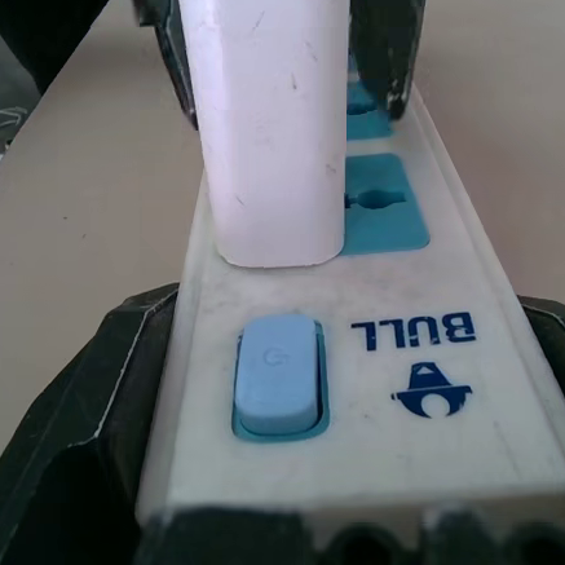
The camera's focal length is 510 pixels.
Q: How much does the pale blue switch measure along its longest side?
A: 17 mm
Q: Quick check: width of the pale blue switch?
A: 11 mm
Q: Camera-to-pale blue switch range?
A: 70 mm
